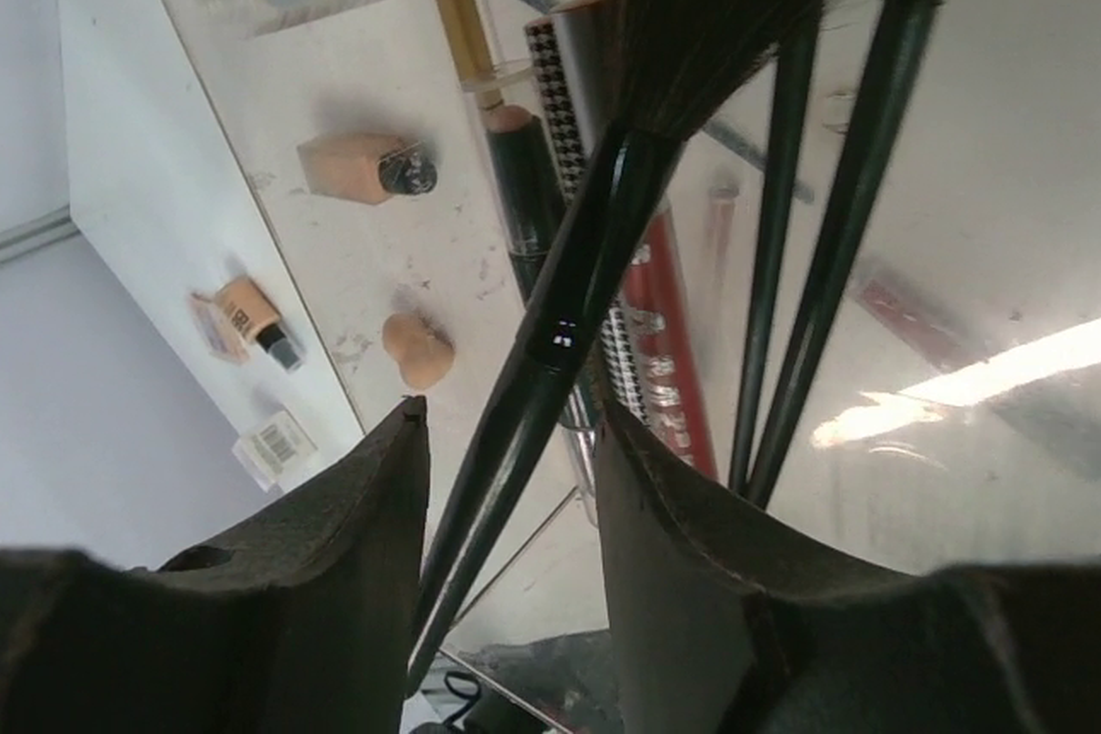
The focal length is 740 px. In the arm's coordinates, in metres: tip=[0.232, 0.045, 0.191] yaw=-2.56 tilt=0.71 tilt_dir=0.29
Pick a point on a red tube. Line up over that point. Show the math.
Red tube: pixel (651, 277)
Going straight down, the gripper lands at: (512, 408)
Error right in the picture ≈ 0.012 m
Error up in the picture ≈ 0.023 m
Picture right, in the arm's axes = (cos(yaw), sin(yaw)) = (cos(-2.56), sin(-2.56)) = (-0.836, -0.549)
Picture up, in the arm's axes = (-sin(yaw), cos(yaw)) = (0.549, -0.836)
Move = error right · picture right + error up · picture up = 0.012 · (-0.836, -0.549) + 0.023 · (0.549, -0.836) = (0.003, -0.026) m
Target = tip + move = (0.232, 0.045) + (0.003, -0.026) = (0.235, 0.019) m
Distance to move = √(0.003² + (-0.026)²) = 0.026 m
Lined up before the move (within 0.02 m)? 0.026 ≥ 0.02, so no
